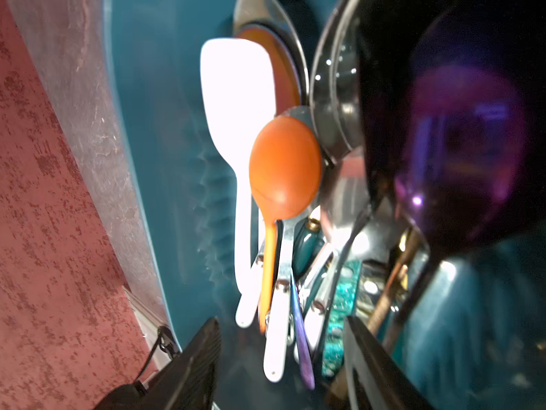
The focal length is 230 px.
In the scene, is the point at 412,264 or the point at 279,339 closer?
the point at 412,264

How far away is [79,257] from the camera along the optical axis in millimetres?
542

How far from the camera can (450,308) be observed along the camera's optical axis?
99mm

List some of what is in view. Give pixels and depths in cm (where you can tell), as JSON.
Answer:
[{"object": "orange plastic spoon", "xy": [285, 166], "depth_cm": 9.8}, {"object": "dark purple spoon", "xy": [461, 142]}, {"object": "flat white plastic spoon", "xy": [238, 92], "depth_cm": 11.1}]

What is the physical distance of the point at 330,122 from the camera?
8.6 cm

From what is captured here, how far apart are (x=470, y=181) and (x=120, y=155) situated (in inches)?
14.08

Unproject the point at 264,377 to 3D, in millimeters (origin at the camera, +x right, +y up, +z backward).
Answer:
(-6, -127, -185)

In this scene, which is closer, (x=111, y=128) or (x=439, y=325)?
(x=439, y=325)

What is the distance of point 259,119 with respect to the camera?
0.367 feet

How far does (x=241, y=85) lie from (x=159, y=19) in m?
0.04

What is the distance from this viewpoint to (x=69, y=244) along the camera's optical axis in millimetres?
526

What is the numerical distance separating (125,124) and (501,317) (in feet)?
0.53

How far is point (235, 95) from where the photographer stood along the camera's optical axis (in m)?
0.11

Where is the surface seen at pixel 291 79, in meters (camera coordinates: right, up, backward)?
(0.008, 0.051, -0.099)

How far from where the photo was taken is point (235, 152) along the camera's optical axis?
13.3 centimetres

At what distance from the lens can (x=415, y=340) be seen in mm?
116

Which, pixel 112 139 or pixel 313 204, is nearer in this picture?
pixel 313 204

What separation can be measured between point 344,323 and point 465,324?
50mm
